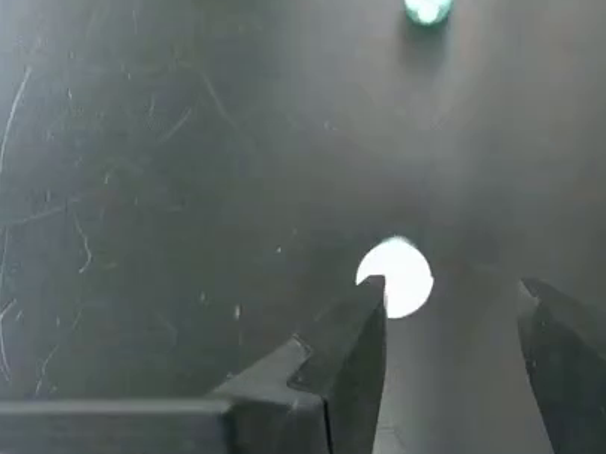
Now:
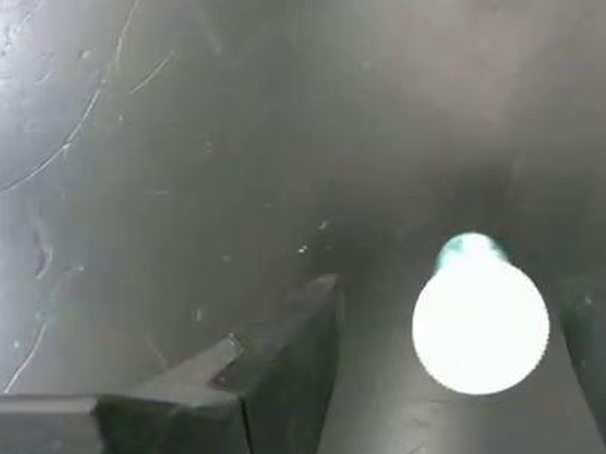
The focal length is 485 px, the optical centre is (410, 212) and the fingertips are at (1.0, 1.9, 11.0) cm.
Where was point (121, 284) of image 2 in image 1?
[143, 279]
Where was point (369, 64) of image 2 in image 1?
[328, 124]
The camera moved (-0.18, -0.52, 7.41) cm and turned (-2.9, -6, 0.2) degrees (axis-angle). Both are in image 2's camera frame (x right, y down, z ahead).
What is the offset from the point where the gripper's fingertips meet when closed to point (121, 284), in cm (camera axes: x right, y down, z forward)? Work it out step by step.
Same point in image 1: (143, 279)
Lens distortion: small
Corrected for the turn = (143, 279) rotated by (2.9, 6, -0.2) degrees = (207, 252)
Parallax in x = 207 - 121 = 86 px
Pixels from centre = 207 - 410 = -203 px
Depth = (focal length * move right - pixels from centre * move ahead) / parallax = (485 * (-0.18) - (-203) * 7.41) / 86 = (-87.3 - (-1504.23)) / 86 = 1416.93 / 86 = 16.5 cm
Right of the camera = (x - centre x) * depth / focal length = (121 - 410) * 16.5 / 485 = -9.8 cm
Down from the camera = (y - centre y) * depth / focal length = (284 - 212) * 16.5 / 485 = 2.4 cm
Offset = (right, down, depth) - fingertips = (-9.8, 2.4, 16.5) - (1.0, 1.9, 11.0) = (-10.8, 0.5, 5.5) cm
Is that point where the fingertips would close? no
